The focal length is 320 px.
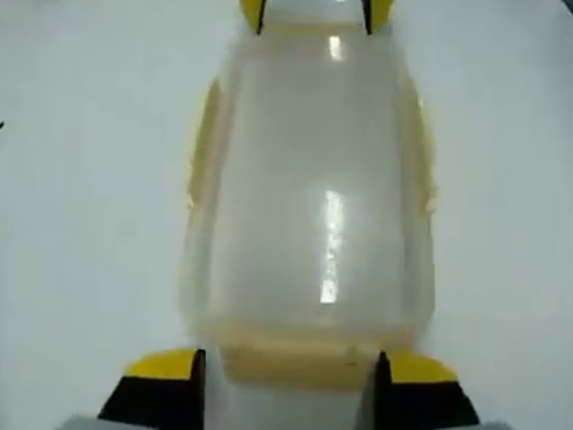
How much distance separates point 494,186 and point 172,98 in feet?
0.640

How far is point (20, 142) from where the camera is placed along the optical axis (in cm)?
20.1

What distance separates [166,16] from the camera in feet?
0.734

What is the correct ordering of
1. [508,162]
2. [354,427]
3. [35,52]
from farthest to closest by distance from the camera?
[35,52] > [508,162] > [354,427]

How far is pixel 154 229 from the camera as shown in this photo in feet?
0.513

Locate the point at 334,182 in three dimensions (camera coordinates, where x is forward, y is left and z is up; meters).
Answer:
(0.153, -0.023, 0.016)

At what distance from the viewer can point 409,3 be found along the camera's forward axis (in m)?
0.197

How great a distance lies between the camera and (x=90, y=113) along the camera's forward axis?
0.195 metres

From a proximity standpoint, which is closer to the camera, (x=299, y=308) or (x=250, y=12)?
(x=299, y=308)

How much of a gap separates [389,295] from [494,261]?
0.056 metres

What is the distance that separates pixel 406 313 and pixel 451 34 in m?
0.191

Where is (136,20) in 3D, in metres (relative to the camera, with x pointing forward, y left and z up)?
(0.230, 0.138, 0.175)

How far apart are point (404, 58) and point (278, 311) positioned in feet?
0.543

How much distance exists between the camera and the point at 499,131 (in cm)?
15.2

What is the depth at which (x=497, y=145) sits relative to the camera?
0.490ft

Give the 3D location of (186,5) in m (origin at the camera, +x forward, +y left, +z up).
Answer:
(0.225, 0.087, 0.180)

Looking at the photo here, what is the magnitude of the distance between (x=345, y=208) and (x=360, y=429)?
0.102 meters

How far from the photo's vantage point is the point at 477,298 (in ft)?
0.413

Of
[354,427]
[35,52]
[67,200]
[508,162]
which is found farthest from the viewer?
[35,52]

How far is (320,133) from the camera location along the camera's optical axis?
0.535ft

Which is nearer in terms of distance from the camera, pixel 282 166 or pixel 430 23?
pixel 282 166

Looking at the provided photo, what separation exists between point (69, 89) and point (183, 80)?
0.119 metres

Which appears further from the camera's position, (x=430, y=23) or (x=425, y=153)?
(x=430, y=23)
